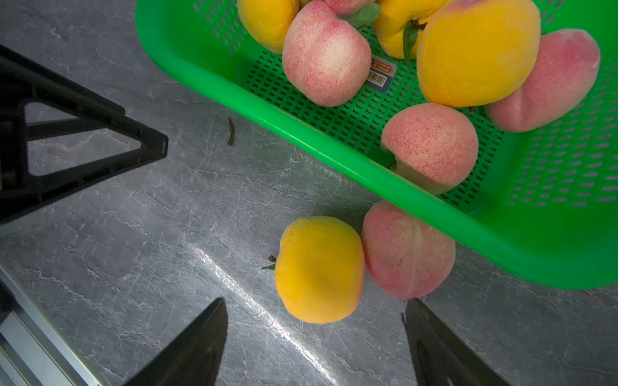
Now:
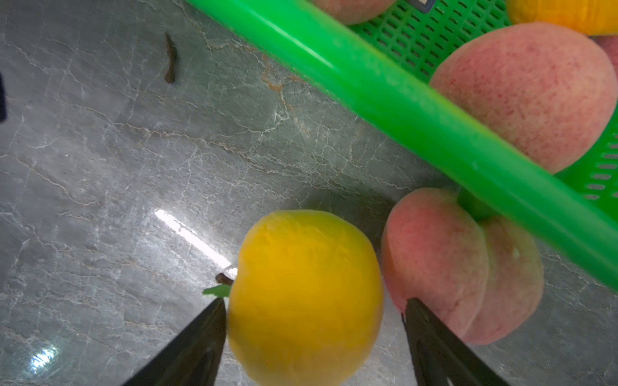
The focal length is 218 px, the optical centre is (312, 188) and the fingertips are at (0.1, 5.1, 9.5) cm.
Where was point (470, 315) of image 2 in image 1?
[411, 268]
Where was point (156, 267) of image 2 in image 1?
[217, 258]
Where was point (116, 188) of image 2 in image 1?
[196, 208]
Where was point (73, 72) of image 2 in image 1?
[178, 143]
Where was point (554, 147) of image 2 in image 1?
[438, 169]
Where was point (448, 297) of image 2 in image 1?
[396, 256]
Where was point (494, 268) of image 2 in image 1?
[420, 237]
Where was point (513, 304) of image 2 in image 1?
[434, 259]
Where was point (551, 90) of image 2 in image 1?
[427, 140]
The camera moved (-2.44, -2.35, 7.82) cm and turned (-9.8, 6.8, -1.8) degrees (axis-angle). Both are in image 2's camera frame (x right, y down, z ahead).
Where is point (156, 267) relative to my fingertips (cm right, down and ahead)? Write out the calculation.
In image 1: (217, 258)
Lens distortion: small
Without the rotation = (217, 258) rotated by (9.8, -6.8, 1.8) degrees = (187, 218)
Parallax in y = 218 - 267 = -49 px
Pixels from centre = 218 - 188 = 30 px
Depth = (focal length * move down - pixels from centre * move ahead) / parallax = (218 * (-2.35) - 30 * 7.82) / (-49) = (-512.3 - 234.6) / (-49) = -746.9 / (-49) = 15.2 cm
Right of the camera ≈ -10.9 cm
Down from the camera ≈ 5.1 cm
Offset = (right, down, depth) - fingertips = (-10.9, 5.1, 15.2) - (0.1, 5.1, 9.5) = (-11.0, 0.0, 5.7) cm
Would closing now pinch that exact spot? no
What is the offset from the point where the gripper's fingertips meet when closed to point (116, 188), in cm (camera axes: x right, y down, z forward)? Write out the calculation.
In image 1: (196, 208)
Lens distortion: small
Without the rotation = (196, 208) rotated by (9.8, -6.8, 1.8) degrees = (160, 166)
Parallax in x = 160 - 116 = 44 px
Pixels from centre = 160 - 312 = -152 px
Depth = (focal length * move right - pixels from centre * move ahead) / parallax = (218 * (-2.44) - (-152) * 7.82) / 44 = (-531.92 - (-1188.64)) / 44 = 656.72 / 44 = 14.9 cm
Right of the camera = (x - centre x) * depth / focal length = (116 - 312) * 14.9 / 218 = -13.4 cm
Down from the camera = (y - centre y) * depth / focal length = (188 - 188) * 14.9 / 218 = 0.0 cm
Offset = (right, down, depth) - fingertips = (-13.4, 0.0, 14.9) - (0.1, 5.1, 9.5) = (-13.5, -5.1, 5.4) cm
Would closing now pinch that exact spot? no
